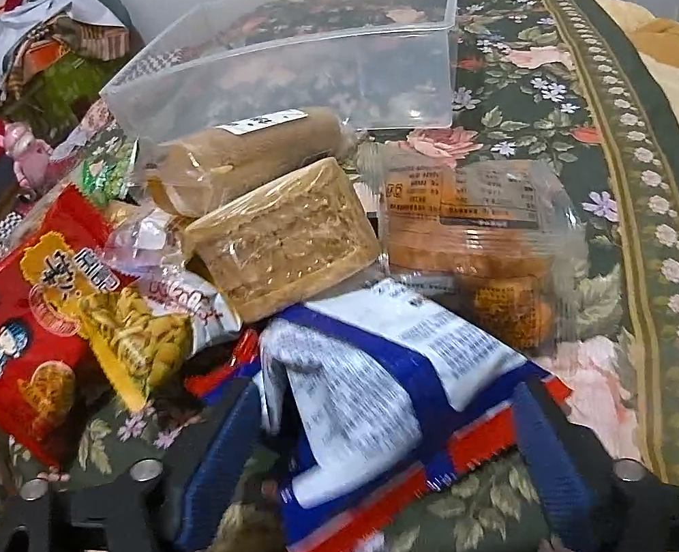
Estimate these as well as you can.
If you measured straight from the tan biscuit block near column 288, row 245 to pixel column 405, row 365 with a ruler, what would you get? 5.4 centimetres.
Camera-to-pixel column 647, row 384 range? 11.5 centimetres.
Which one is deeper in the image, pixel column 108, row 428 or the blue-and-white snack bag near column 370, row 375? Pixel column 108, row 428.
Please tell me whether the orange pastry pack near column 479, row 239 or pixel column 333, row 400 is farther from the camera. The orange pastry pack near column 479, row 239.
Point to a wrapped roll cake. column 254, row 150
